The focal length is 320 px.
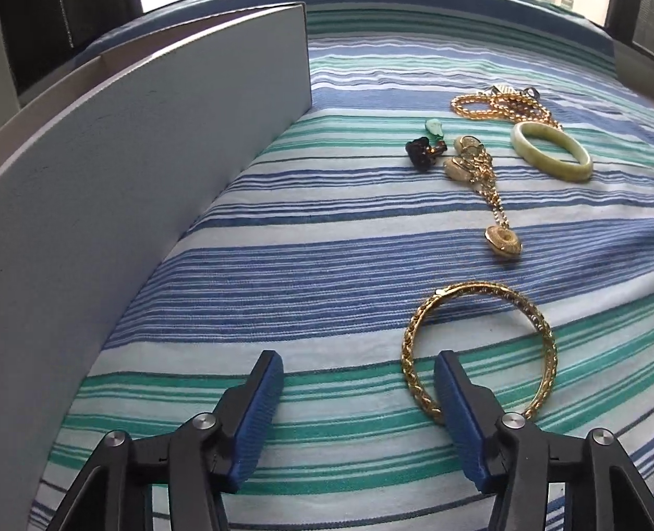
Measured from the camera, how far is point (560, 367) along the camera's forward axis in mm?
110

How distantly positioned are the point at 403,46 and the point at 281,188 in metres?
0.396

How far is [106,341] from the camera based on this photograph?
0.445ft

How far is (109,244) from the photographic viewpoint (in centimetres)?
12.8

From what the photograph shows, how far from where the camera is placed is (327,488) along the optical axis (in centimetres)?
9.5

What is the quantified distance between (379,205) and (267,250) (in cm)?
6.8

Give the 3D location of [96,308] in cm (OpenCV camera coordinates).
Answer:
(-11.4, 2.0, 12.8)

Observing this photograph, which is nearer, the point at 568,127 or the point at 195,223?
the point at 195,223

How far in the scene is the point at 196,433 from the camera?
7.1cm

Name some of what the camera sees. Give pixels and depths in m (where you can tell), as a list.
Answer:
- striped cloth (306, 255): 0.160 m
- box (124, 166): 0.123 m
- gold bangle (479, 348)

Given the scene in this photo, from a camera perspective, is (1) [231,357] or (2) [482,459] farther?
(1) [231,357]

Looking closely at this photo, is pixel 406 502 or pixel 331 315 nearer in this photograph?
pixel 406 502

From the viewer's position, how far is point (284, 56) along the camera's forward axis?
20.3cm

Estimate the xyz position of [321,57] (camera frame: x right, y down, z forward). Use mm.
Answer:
(-15, -290, 381)

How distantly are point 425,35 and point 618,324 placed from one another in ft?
1.825

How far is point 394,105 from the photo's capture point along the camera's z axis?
26.3 centimetres

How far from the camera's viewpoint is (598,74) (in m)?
0.432

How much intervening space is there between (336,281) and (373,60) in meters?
0.353
